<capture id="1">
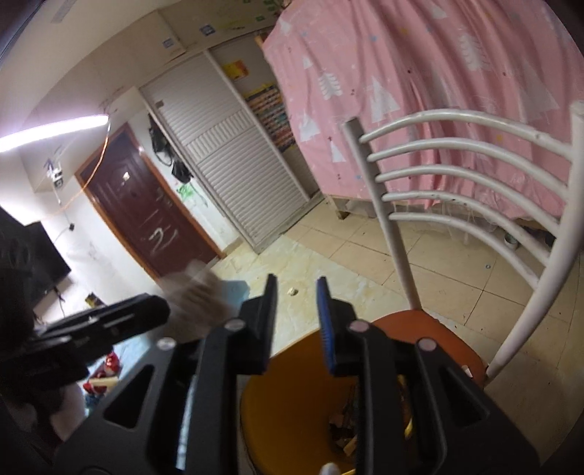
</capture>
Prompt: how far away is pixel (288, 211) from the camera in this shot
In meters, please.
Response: Close to 2.23 m.

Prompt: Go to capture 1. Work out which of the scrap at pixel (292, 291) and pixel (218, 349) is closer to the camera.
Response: The closer one is pixel (218, 349).

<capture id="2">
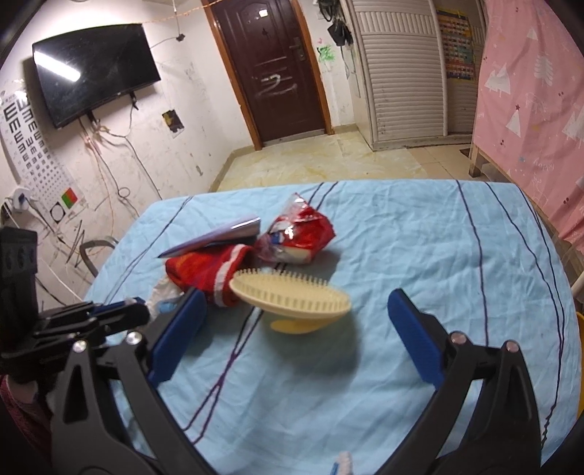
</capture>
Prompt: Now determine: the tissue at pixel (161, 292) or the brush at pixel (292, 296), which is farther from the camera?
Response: Probably the tissue.

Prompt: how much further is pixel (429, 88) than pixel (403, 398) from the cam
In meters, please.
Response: by 1.25 m

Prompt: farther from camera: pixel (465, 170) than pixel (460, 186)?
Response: yes

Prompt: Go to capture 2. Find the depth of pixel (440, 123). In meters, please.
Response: Looks like 1.54 m.

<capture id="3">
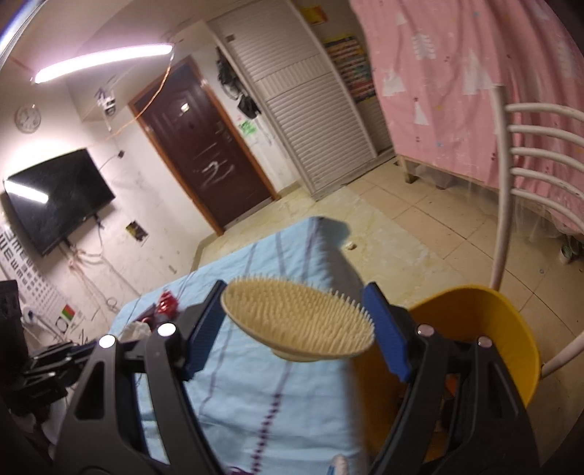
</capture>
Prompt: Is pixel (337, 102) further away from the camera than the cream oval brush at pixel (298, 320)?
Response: yes

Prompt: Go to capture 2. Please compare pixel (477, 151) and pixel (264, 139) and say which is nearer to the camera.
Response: Pixel (477, 151) is nearer.

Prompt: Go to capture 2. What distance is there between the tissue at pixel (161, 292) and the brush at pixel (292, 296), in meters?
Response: My estimate is 0.12 m.

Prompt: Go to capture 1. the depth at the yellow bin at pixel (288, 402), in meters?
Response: That's 0.29 m.

